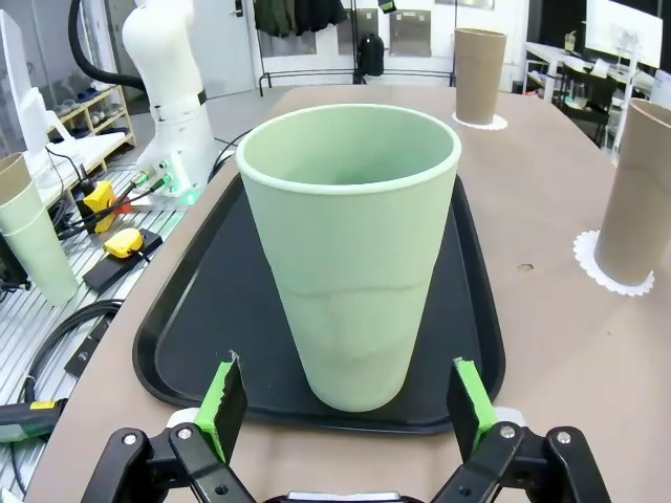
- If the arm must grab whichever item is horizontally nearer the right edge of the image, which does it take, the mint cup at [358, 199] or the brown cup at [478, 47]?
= the brown cup
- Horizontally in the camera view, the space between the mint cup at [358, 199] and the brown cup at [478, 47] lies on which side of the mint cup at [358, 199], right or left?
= right
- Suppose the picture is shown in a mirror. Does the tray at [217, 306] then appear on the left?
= no
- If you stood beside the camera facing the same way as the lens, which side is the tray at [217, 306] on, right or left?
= left
